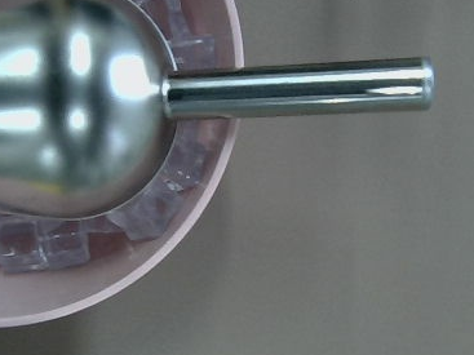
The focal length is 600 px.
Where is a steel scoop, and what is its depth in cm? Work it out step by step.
Position in the image: (35, 100)
Opposite edges: (98, 212), (128, 1)
Size in the image = √((128 − 98)² + (212 − 1)²) = 213 px
Actual size ≈ 8.2 cm
Distance = focal length × actual size / size in the image = 600 × 8.2 / 213 = 23.1 cm
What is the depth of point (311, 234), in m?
0.334
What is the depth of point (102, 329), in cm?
32.9
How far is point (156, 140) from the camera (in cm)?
22.9
